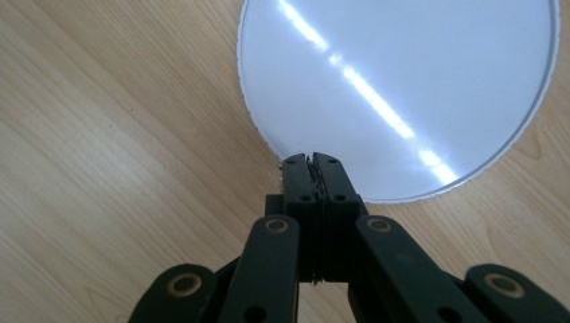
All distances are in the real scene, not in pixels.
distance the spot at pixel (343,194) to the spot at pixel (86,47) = 18.7 cm
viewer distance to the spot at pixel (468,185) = 18.0 cm
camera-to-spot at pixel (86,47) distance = 18.0 cm
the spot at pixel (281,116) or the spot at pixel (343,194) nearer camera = the spot at pixel (343,194)
